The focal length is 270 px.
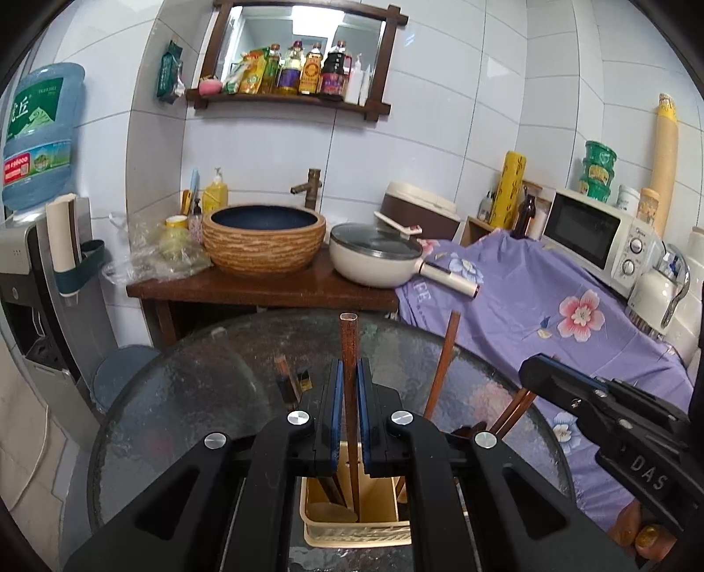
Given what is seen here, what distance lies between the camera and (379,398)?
90mm

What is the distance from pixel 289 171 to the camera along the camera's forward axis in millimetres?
945

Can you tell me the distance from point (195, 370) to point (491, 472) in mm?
479

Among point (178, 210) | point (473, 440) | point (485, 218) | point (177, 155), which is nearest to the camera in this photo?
point (473, 440)

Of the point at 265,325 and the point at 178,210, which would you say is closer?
the point at 265,325

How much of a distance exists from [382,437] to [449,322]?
0.126 meters

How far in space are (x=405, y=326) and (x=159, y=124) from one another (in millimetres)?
970

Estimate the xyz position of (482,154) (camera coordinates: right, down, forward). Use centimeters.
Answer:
(61.4, -66.4, 103.5)

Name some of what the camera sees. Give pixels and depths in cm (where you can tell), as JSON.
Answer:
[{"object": "brown chopstick", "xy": [349, 343], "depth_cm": 12.7}, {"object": "glass table", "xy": [189, 396]}]

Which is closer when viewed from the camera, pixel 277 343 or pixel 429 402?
pixel 429 402

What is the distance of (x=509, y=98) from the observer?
88.8 cm

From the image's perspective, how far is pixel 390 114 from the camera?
2.935ft

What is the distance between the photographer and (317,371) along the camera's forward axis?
468 mm

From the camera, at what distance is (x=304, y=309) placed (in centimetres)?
64.0

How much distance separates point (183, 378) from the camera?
38.0 centimetres

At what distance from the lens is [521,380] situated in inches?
4.63

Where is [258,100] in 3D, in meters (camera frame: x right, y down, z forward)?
(-0.336, -0.703, 0.740)

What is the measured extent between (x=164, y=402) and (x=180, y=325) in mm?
460
